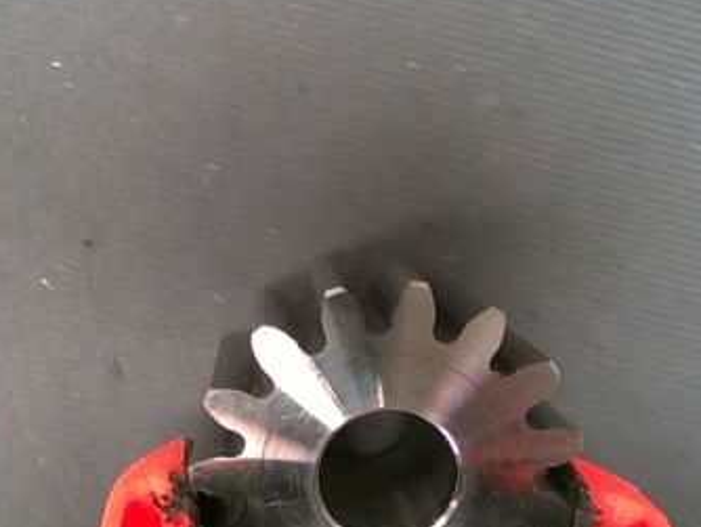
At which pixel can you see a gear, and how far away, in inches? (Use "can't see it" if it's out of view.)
<385, 473>, 3.4 inches
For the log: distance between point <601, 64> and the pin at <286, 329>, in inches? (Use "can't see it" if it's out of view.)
can't see it
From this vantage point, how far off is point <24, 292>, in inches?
4.1
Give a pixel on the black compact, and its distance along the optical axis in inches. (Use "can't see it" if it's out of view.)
can't see it
